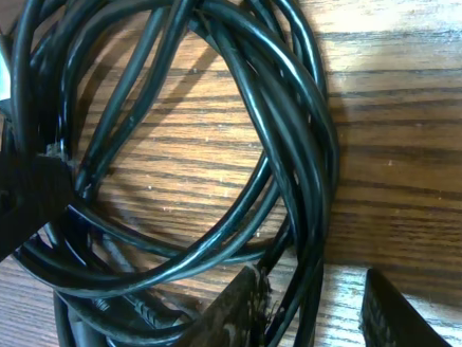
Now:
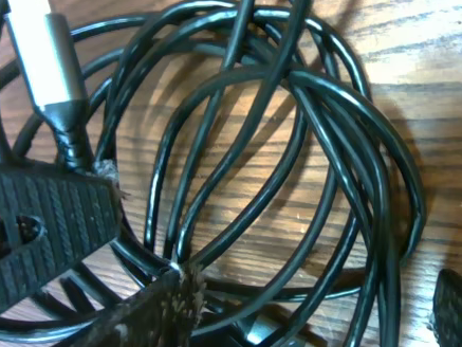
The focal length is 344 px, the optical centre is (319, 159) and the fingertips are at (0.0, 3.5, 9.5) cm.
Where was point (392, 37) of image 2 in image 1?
out of view
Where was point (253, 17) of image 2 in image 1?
out of view
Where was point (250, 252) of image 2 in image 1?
[169, 220]
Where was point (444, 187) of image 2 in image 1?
[372, 145]
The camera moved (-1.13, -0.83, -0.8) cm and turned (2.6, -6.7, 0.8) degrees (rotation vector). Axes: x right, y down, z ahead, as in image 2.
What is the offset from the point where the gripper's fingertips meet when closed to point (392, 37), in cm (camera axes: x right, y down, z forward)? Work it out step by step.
In image 1: out of view, so can't triangulate
Depth ≈ 10.3 cm
Right of the camera = (x − centre x) × depth ÷ focal length = (392 − 319) × 10.3 ÷ 344 = 2.2 cm
Down from the camera = (y − centre y) × depth ÷ focal length = (37 − 159) × 10.3 ÷ 344 = -3.7 cm
From the fingertips = (right, down, depth) − fingertips = (2.2, -3.7, 10.3) − (0.0, 3.5, 9.5) = (2.2, -7.2, 0.8) cm
Between the fingers? no
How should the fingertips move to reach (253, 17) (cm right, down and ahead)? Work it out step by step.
In image 1: out of view, so can't triangulate
Depth ≈ 11.3 cm
Right of the camera = (x − centre x) × depth ÷ focal length = (253 − 319) × 11.3 ÷ 344 = -2.2 cm
Down from the camera = (y − centre y) × depth ÷ focal length = (17 − 159) × 11.3 ÷ 344 = -4.7 cm
From the fingertips = (right, down, depth) − fingertips = (-2.2, -4.7, 11.3) − (0.0, 3.5, 9.5) = (-2.2, -8.2, 1.8) cm
Between the fingers? no
